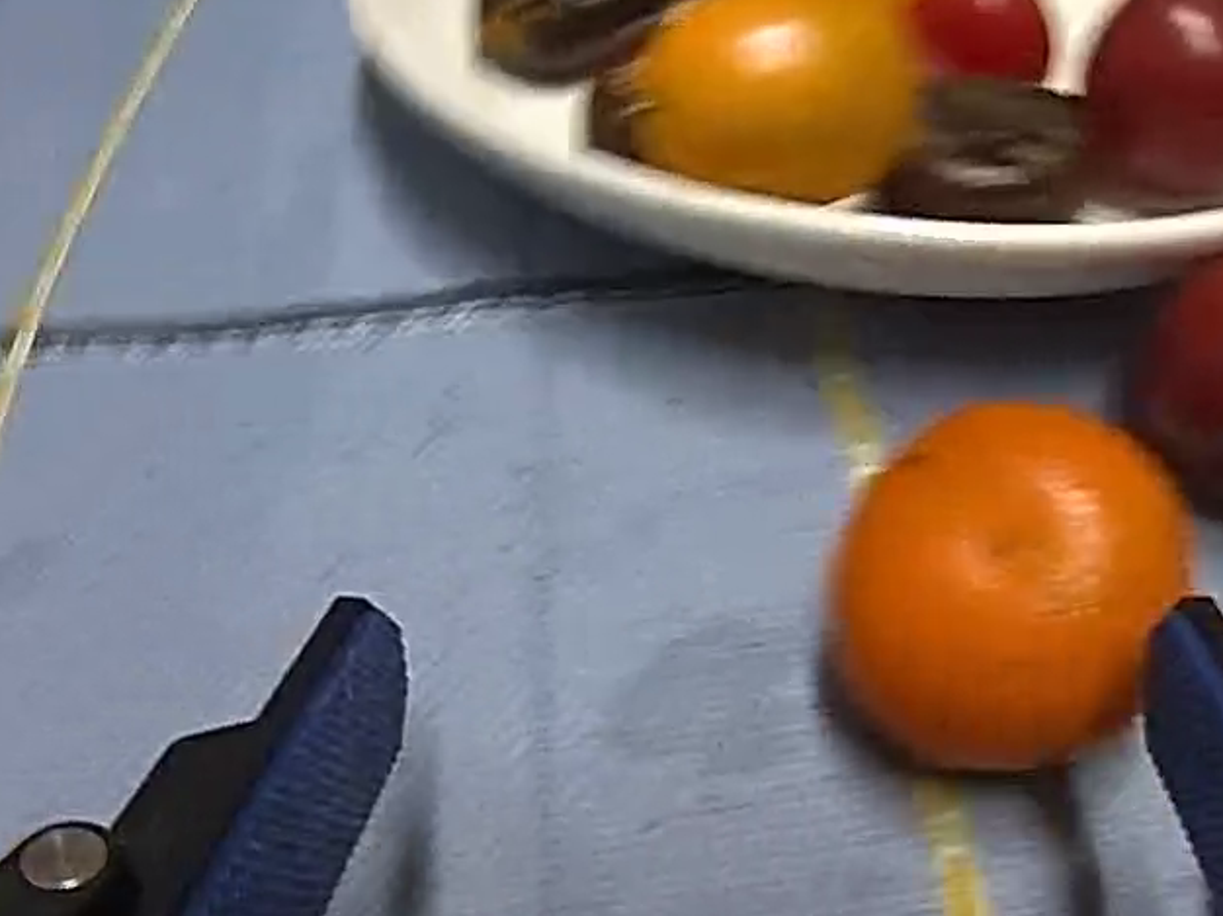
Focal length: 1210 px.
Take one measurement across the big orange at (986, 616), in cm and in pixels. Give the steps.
Real size ≈ 4.8 cm
Edge pixels: (914, 765), (1087, 412)
Size in the image = √((1087 − 914)² + (765 − 412)²) = 393 px
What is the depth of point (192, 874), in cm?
7.3
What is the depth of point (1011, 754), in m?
0.13
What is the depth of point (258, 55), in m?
0.28
